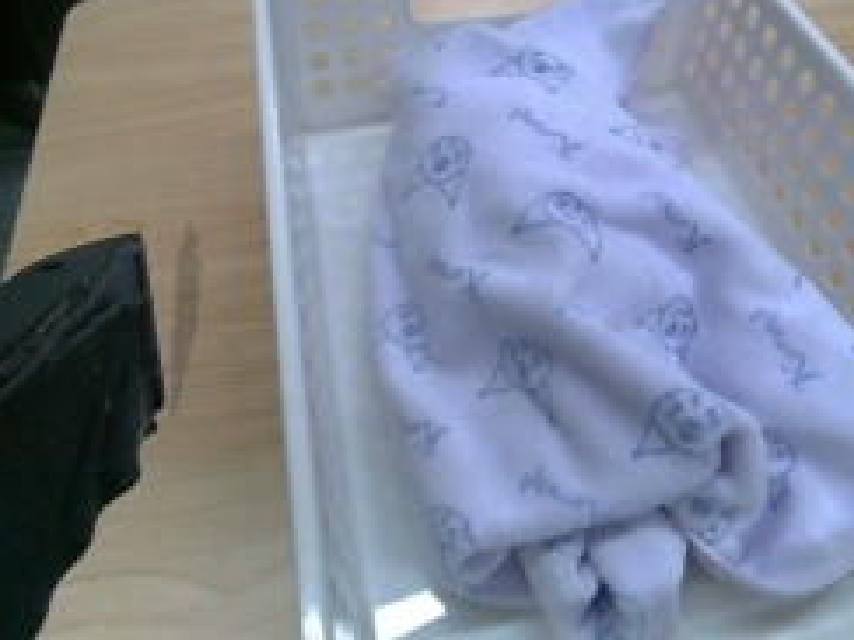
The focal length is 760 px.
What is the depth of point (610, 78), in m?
0.32
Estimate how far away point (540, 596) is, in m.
0.21
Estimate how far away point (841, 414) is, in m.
0.22
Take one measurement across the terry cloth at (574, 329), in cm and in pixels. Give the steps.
True size ≈ 13.3 cm
Edge pixels: (386, 397), (778, 257)
Size in the image = √((778 − 386)² + (397 − 257)²) = 416 px
